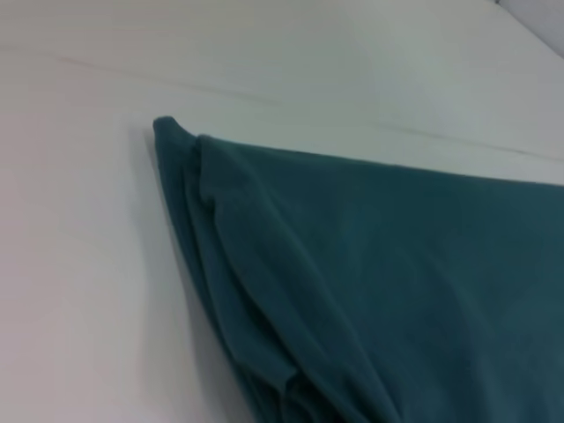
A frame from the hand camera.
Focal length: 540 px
### Estimate how far from the lens the spot at pixel column 189, row 352 is. A rough figure will do.
23 cm

### Which is farther away in this picture, the spot at pixel column 77, row 362 or the shirt at column 397, row 292?
the shirt at column 397, row 292

### How far back from the lens is the spot at pixel column 217, row 335? A rough figure will do.
24 cm

### Camera-to-spot at pixel column 469, row 261 range? A rough figure will do.
36 cm

### From where this photo was taken, how far away is the spot at pixel column 271, row 145? A rough figure will do.
37 cm

### the depth at the spot at pixel column 137, row 224? A rough figure will do.
27 cm

